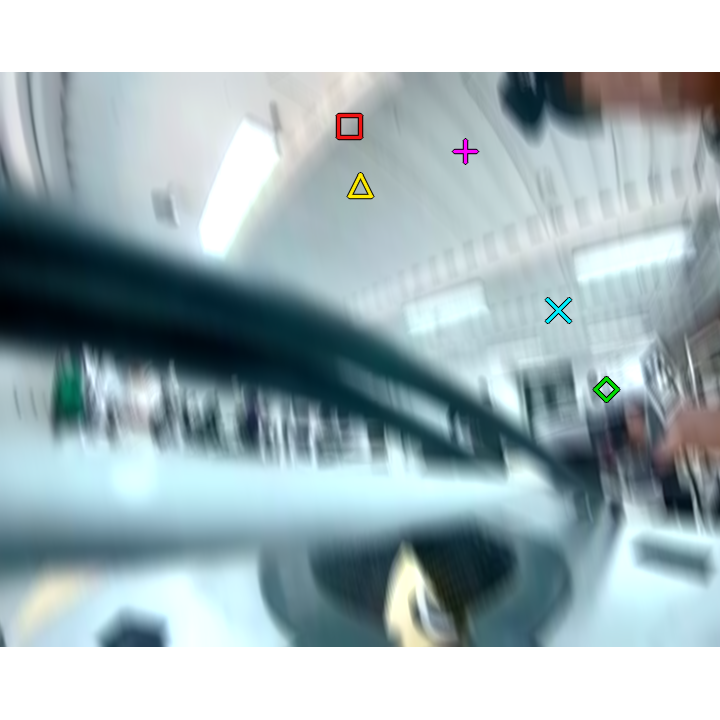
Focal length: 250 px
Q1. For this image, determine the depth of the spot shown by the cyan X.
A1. Roughly 3.26 m

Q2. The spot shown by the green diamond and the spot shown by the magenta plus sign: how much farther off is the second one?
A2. Roughly 1.08 m

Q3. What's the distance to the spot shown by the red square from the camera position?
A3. Roughly 1.23 m

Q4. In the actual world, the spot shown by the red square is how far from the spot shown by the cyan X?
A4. Roughly 3.87 m

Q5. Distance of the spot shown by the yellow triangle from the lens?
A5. Roughly 1.70 m

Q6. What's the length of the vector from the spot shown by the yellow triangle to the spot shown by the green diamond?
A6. Roughly 2.03 m

